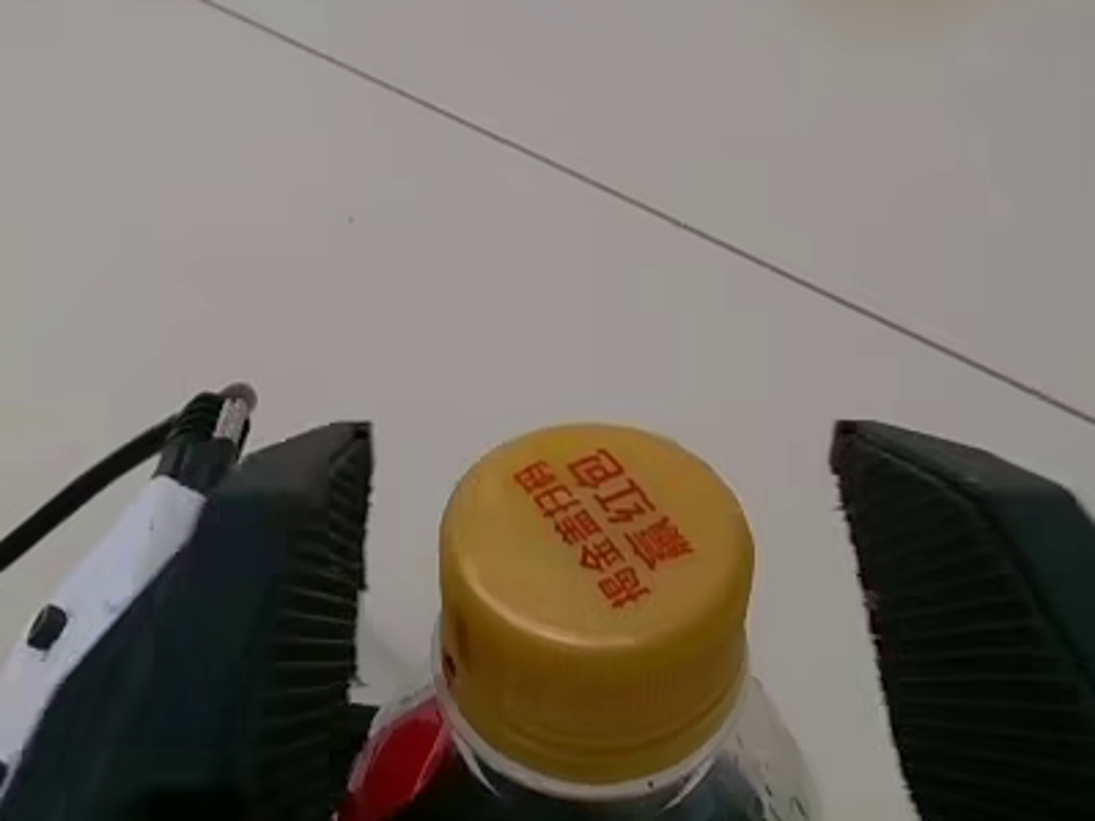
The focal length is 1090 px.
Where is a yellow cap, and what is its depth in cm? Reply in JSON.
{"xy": [594, 553], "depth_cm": 9.4}
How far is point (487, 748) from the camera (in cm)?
10.6
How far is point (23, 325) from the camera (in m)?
0.367
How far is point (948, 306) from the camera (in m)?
0.360
